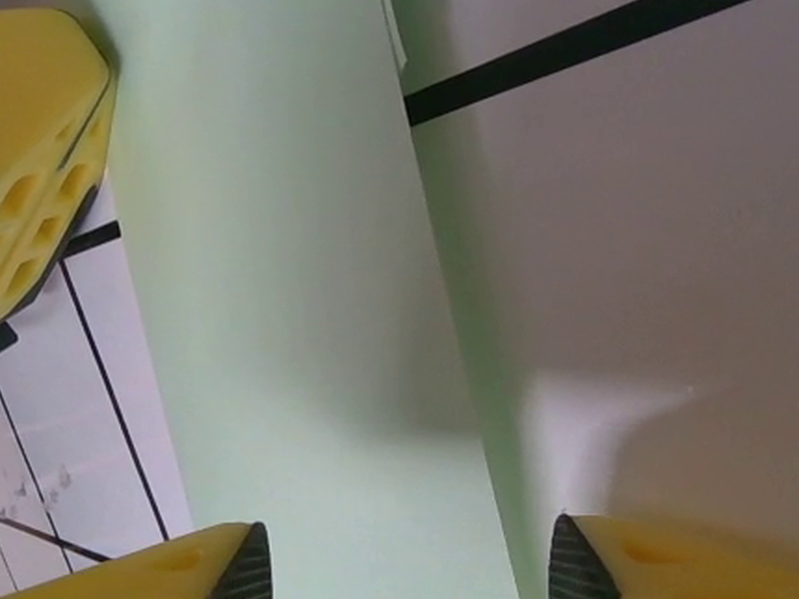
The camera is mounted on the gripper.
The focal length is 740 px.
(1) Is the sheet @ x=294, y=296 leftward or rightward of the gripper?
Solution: left
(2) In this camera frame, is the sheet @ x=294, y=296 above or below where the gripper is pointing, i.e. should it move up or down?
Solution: up
